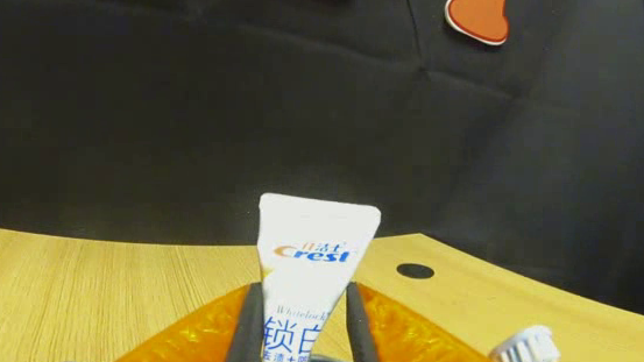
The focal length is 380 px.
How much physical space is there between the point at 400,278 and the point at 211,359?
415 millimetres

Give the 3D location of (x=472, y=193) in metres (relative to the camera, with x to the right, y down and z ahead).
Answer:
(0.292, 0.035, 0.687)

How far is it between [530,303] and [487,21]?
491mm

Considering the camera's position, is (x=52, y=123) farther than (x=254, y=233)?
No

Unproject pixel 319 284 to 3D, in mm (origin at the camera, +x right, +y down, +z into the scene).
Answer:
(-1, 44, 135)

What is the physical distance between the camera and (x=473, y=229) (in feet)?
2.344

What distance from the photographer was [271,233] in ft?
0.460

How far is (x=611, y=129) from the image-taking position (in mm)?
594

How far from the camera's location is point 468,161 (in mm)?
645

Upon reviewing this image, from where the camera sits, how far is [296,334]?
0.127m

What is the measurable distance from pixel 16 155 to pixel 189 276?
0.254m

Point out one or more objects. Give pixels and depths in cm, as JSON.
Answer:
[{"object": "toothpaste", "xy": [301, 318], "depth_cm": 12.9}]

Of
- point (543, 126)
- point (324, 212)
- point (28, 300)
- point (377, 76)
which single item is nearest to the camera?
point (324, 212)

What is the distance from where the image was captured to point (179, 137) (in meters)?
0.396

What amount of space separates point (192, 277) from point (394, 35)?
0.430m

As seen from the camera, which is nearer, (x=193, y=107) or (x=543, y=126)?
(x=193, y=107)

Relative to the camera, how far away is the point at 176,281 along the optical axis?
0.389 metres

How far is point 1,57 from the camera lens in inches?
10.26
